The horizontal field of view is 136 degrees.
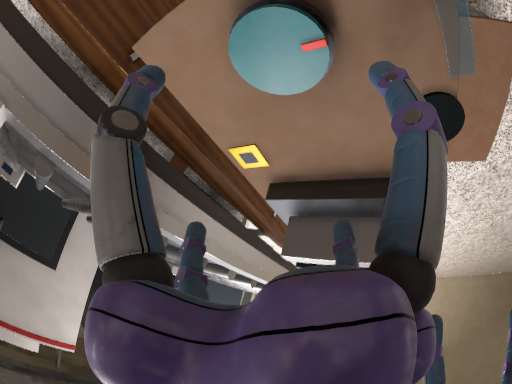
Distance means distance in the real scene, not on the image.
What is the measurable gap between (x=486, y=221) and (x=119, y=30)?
3.30 m

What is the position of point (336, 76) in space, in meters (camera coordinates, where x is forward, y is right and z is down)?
(0.217, 0.095, -0.136)

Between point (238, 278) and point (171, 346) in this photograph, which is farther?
point (238, 278)

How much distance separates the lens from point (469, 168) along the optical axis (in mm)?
1061

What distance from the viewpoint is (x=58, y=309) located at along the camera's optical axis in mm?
1163

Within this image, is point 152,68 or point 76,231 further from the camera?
point 76,231

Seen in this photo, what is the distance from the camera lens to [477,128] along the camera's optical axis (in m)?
0.46

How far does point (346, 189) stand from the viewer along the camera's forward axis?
36.9 centimetres

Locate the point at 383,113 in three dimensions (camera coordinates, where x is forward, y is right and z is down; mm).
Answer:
(236, 167, -103)

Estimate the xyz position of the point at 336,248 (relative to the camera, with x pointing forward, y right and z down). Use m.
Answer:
(0.191, 0.077, 0.054)

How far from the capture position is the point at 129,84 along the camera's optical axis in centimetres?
8.9

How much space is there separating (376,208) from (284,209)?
193mm

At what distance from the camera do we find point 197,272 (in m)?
0.17

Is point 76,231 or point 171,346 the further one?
point 76,231

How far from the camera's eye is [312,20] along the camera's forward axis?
5.50 inches

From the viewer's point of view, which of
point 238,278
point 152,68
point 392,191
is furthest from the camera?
point 238,278

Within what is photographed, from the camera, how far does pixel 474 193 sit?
4.026 ft

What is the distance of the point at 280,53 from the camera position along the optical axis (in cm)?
17.6

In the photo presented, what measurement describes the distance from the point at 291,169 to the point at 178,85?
251 mm

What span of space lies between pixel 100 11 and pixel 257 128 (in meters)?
0.56

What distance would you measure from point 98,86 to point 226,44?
1933mm

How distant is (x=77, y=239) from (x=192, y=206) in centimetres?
162.2

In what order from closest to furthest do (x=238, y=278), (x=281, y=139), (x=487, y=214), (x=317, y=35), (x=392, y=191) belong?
(x=392, y=191) → (x=317, y=35) → (x=281, y=139) → (x=238, y=278) → (x=487, y=214)
